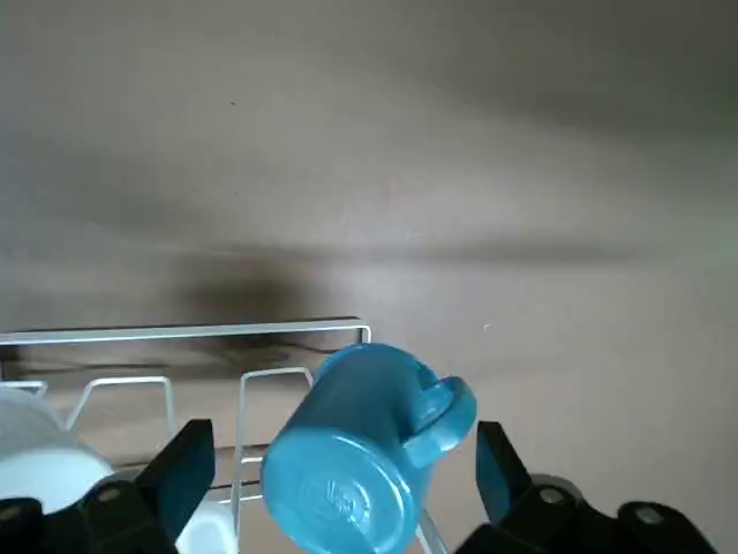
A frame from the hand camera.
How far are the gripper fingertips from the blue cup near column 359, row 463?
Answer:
About 1.6 cm.
